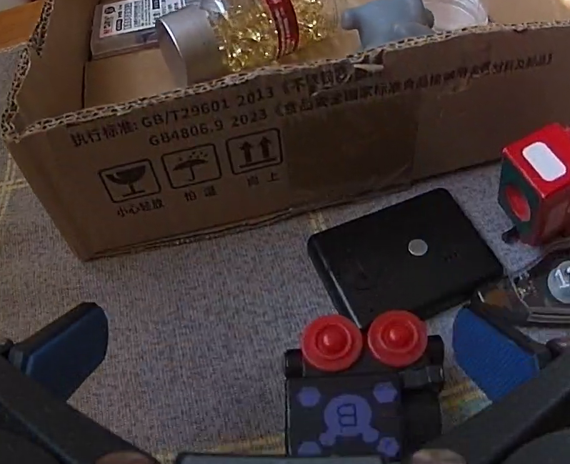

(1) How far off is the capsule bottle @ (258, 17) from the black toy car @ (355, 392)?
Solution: About 17.0 centimetres, straight-line.
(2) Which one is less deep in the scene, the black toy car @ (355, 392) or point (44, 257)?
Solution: The black toy car @ (355, 392) is closer.
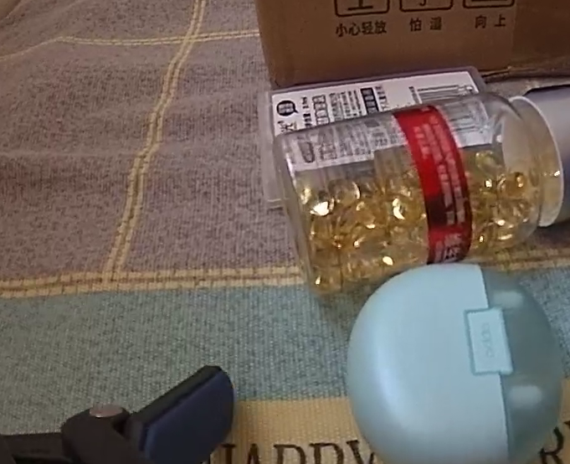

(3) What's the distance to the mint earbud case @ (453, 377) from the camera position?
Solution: About 13.0 centimetres.
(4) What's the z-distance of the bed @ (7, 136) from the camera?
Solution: 25.2 centimetres, roughly.
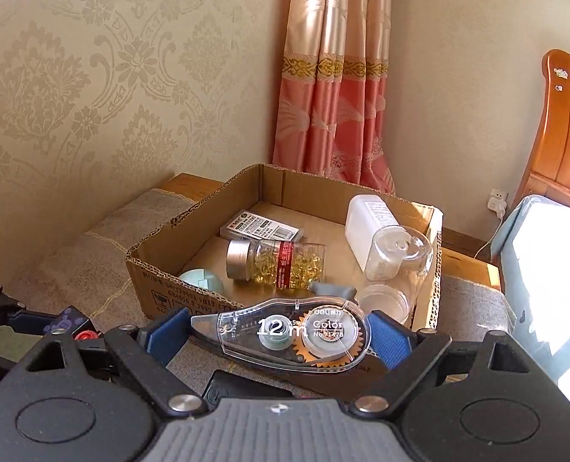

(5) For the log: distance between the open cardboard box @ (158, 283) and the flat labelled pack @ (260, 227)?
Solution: Estimated: 17.0 centimetres.
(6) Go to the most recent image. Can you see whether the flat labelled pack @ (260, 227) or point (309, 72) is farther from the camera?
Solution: Point (309, 72) is more distant.
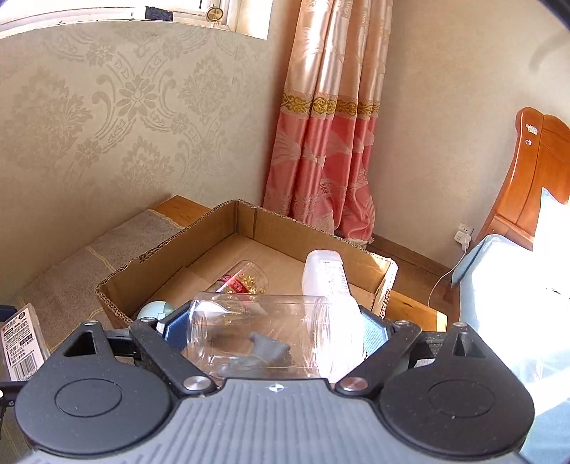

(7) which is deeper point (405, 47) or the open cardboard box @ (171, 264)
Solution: Point (405, 47) is more distant.
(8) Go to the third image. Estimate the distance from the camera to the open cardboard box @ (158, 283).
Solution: 23.8 centimetres.
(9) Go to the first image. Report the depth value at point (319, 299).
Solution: 21.0 centimetres, roughly.
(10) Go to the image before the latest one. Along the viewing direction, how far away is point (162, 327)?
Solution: That's 10.9 centimetres.
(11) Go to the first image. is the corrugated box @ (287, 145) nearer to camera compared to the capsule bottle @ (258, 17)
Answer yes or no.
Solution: Yes
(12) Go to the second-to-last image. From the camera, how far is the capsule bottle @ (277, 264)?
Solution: Around 28.3 centimetres.
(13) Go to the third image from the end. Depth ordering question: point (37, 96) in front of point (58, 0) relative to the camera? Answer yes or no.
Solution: Yes
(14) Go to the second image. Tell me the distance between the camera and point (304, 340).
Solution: Maybe 17.0 centimetres.
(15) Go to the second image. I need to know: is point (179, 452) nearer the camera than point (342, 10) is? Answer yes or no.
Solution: Yes
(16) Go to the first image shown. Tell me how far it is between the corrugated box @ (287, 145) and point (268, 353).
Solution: I'd say 7.8 centimetres.
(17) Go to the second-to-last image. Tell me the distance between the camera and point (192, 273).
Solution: Its depth is about 29.6 centimetres.
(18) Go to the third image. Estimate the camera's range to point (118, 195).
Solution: Depth: 44.9 centimetres.
